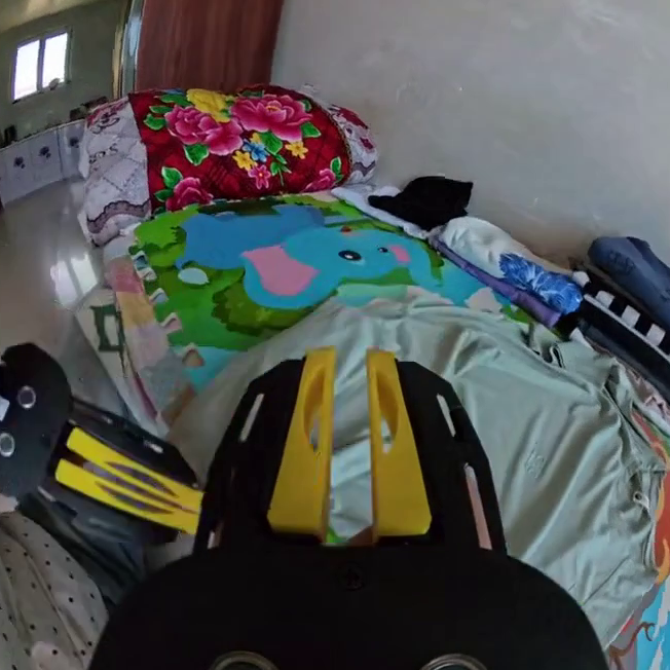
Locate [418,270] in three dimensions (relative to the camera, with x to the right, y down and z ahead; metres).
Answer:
(0.189, -0.148, 0.632)

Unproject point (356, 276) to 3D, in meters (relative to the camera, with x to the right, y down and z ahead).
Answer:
(0.040, -0.114, 0.559)

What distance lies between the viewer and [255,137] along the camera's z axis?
30.71 inches

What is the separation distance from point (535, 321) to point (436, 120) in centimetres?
81.8

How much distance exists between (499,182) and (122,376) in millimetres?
1148

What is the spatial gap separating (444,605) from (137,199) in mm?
817

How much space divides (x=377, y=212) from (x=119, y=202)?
0.72 metres

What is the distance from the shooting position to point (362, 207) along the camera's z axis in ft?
2.87

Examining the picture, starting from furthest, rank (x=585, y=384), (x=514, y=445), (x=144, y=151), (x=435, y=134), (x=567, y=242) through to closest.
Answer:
(x=435, y=134) > (x=567, y=242) > (x=144, y=151) > (x=585, y=384) > (x=514, y=445)

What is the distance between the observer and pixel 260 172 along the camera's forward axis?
30.16 inches

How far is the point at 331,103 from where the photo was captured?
3.397 ft

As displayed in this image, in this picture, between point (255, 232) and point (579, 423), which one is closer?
point (579, 423)

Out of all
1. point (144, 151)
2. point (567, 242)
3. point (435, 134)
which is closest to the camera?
point (144, 151)

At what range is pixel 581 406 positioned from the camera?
0.37 m

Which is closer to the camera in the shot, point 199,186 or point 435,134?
point 199,186

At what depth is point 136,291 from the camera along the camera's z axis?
44.1 cm

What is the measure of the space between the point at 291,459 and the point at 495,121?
3.719 ft

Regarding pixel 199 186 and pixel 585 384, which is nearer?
pixel 585 384

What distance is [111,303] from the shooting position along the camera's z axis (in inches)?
16.02

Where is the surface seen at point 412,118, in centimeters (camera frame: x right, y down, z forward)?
(28.6, -84.3, 92.3)

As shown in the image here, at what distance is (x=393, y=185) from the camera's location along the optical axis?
1.11 meters

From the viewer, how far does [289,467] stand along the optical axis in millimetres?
68

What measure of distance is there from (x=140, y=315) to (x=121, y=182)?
40.2 centimetres
